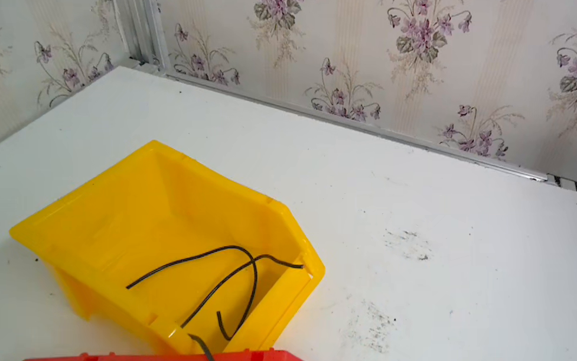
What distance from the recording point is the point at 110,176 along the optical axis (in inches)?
14.09

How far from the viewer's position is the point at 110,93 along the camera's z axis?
0.58m

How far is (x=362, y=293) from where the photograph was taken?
0.36 m

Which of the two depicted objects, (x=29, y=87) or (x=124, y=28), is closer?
(x=29, y=87)

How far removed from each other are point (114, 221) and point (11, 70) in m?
0.29

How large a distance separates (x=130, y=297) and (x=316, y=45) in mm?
431

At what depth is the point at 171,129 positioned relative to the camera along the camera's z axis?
53.3 centimetres

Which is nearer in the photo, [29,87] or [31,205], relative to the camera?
[31,205]

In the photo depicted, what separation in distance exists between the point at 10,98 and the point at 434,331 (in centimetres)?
53.3

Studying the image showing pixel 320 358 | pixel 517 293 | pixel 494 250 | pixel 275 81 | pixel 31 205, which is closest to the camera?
pixel 320 358

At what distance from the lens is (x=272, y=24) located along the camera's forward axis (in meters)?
0.61

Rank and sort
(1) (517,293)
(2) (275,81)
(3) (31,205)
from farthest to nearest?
(2) (275,81), (3) (31,205), (1) (517,293)

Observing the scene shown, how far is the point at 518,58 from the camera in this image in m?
0.49

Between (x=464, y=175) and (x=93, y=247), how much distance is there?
1.282ft

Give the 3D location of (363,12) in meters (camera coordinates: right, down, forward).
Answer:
(0.106, -0.218, 0.546)

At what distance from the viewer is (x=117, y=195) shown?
1.188 ft

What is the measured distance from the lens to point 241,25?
63.1cm

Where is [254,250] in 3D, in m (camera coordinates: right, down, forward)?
(-0.027, 0.060, 0.383)

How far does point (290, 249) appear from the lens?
13.63 inches

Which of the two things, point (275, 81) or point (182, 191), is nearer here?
point (182, 191)

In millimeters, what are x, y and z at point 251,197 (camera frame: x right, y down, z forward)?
(-26, 13, 346)

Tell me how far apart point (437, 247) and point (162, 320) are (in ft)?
0.86

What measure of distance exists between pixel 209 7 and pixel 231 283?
423 millimetres
